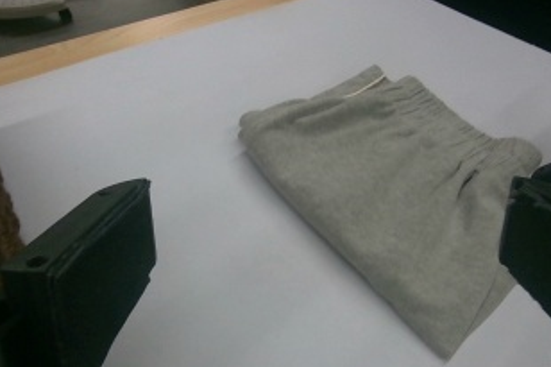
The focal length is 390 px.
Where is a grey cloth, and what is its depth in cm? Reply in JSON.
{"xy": [387, 172], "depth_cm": 31.8}
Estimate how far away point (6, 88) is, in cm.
39.0
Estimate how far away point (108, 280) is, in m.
0.071
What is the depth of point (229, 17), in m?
0.564
